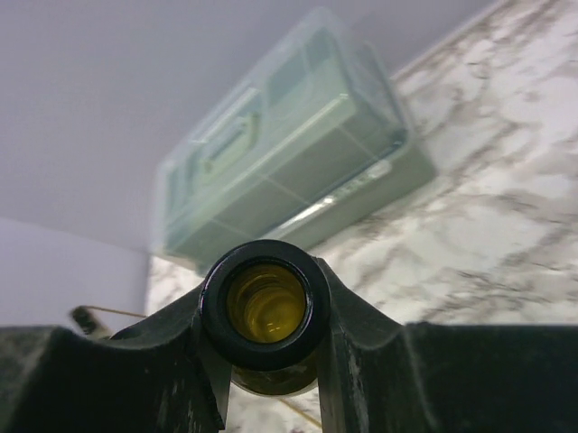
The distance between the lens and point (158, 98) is 61.5 centimetres.
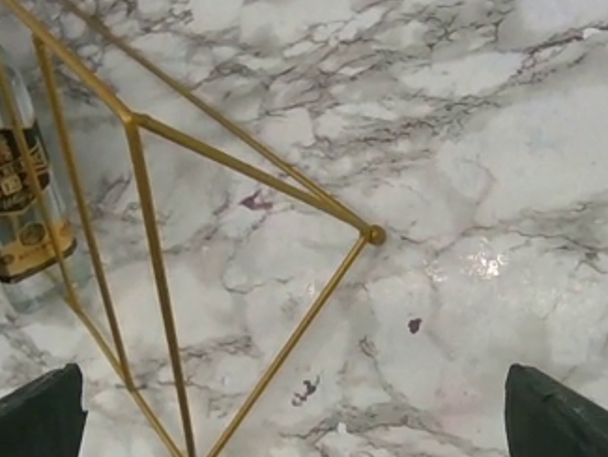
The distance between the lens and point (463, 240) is 41.6 centimetres.
